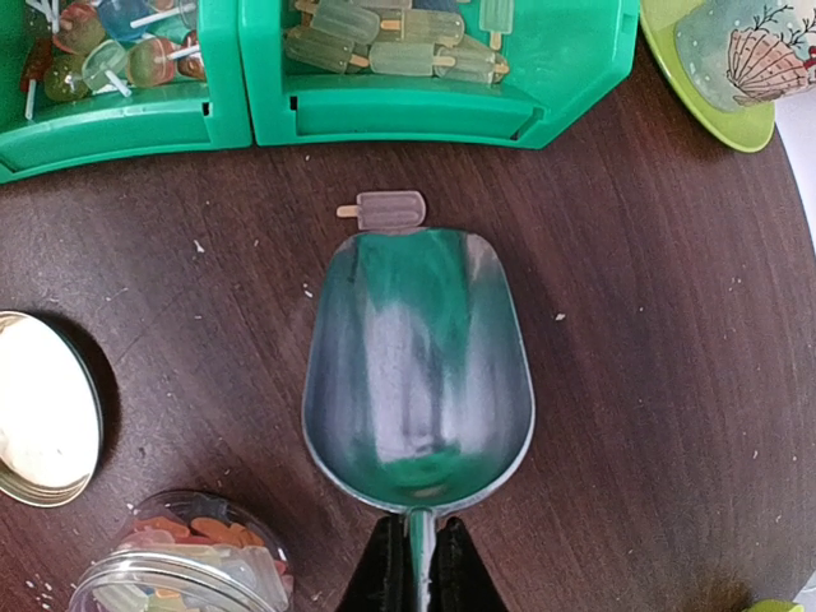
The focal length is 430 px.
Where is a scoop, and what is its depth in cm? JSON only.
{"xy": [421, 411], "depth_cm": 10.8}
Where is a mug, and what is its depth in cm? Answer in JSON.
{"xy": [746, 51], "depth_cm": 16.5}
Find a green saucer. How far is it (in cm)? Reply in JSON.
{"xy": [746, 130], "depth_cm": 21.8}
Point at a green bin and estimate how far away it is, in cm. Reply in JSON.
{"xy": [568, 51], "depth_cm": 13.6}
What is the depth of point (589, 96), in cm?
13.7
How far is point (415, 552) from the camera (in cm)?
7.4
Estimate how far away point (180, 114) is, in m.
0.123
